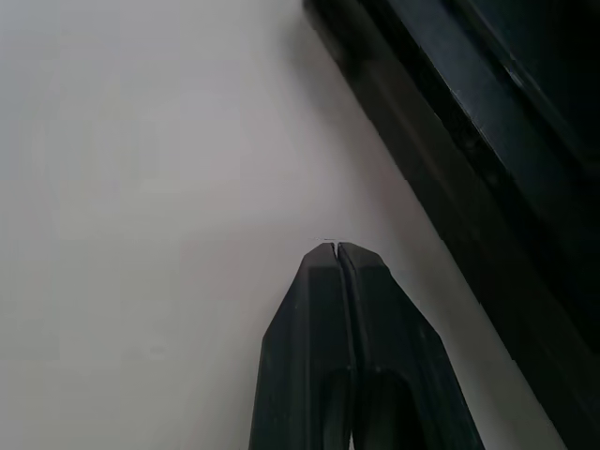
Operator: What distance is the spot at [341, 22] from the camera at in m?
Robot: 0.110 m
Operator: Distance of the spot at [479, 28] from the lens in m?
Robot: 0.091 m
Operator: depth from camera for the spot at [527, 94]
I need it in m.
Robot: 0.085 m
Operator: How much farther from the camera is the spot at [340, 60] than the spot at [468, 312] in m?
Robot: 0.024 m
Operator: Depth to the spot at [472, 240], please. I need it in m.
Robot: 0.093 m
